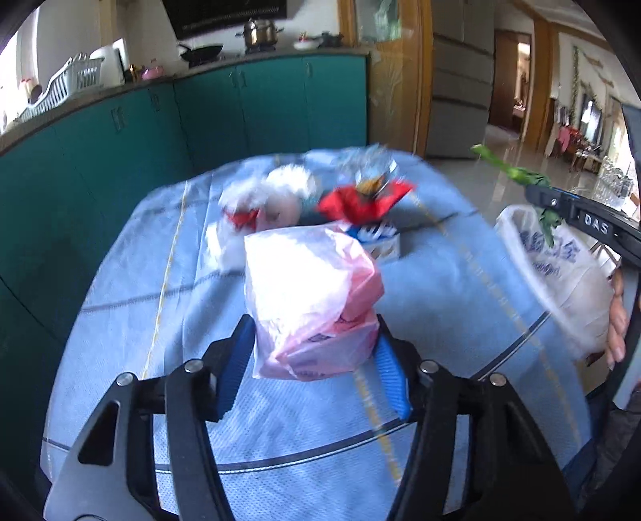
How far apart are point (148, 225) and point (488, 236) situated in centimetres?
45.4

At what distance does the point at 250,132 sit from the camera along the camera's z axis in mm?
1465

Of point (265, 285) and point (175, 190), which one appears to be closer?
point (265, 285)

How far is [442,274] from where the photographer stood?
20.6 centimetres

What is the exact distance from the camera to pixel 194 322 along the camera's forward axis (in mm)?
184

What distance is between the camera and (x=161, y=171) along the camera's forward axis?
1047mm

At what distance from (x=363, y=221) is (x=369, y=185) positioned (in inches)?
1.27

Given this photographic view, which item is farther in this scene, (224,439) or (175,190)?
(175,190)

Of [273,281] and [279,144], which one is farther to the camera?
[279,144]

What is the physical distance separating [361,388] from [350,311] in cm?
7.9

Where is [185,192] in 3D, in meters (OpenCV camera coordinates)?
(-0.194, -0.100, 0.337)

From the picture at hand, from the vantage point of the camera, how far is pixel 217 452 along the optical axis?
0.112 metres

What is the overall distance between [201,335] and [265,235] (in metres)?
0.110

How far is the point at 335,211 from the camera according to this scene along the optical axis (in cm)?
20.5

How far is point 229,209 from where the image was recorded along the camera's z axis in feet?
0.621

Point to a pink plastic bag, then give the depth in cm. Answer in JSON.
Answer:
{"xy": [313, 297], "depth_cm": 9.7}

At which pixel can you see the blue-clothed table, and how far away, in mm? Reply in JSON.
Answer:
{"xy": [120, 289], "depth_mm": 218}

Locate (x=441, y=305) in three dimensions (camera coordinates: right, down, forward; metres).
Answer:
(0.109, 0.040, 0.182)

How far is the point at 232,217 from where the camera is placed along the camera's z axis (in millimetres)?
195
